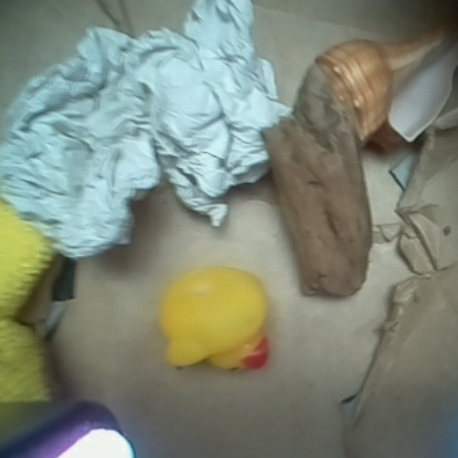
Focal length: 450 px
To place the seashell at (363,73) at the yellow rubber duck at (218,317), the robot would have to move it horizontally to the left in the image.
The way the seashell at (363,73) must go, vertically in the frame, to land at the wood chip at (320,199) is down.
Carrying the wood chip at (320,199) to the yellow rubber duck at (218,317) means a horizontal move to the left in the frame.
